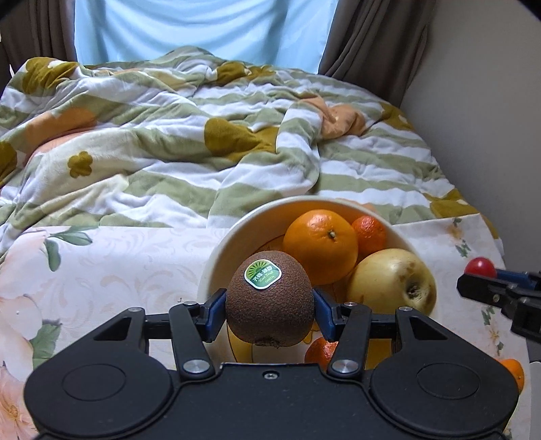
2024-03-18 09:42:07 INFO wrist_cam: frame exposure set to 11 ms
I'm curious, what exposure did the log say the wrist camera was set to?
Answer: 11 ms
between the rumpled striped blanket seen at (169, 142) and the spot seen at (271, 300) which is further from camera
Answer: rumpled striped blanket
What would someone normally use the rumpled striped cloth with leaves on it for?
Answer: Keeping warm in bed
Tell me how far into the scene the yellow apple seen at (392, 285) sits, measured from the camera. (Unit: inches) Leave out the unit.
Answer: 5.9
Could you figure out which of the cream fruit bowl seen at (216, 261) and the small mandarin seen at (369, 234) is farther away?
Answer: small mandarin
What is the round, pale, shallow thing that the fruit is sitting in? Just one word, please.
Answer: Bowl
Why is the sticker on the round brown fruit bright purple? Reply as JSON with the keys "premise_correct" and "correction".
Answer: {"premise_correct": false, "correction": "The sticker on the brown fruit is green and white, not purple."}
